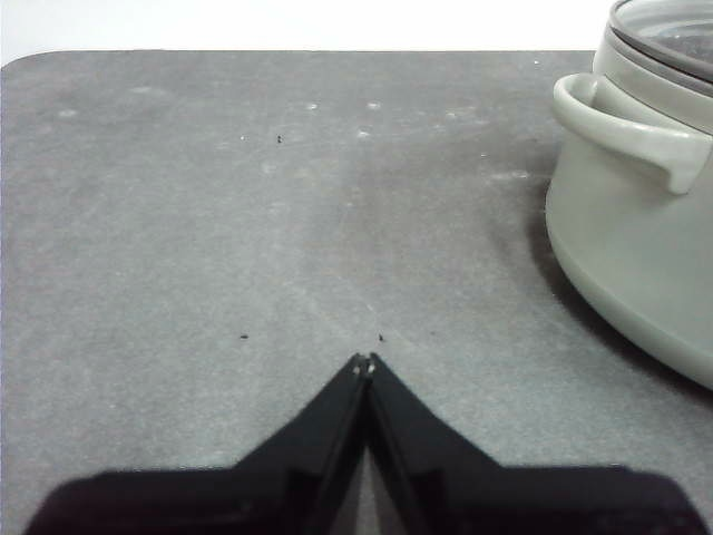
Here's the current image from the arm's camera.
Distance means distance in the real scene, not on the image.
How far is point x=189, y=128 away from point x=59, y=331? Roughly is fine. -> 262 mm
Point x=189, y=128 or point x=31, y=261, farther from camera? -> point x=189, y=128
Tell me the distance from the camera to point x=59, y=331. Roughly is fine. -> 265 mm
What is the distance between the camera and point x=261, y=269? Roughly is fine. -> 310 mm
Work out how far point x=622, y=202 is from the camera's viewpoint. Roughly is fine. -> 222 mm
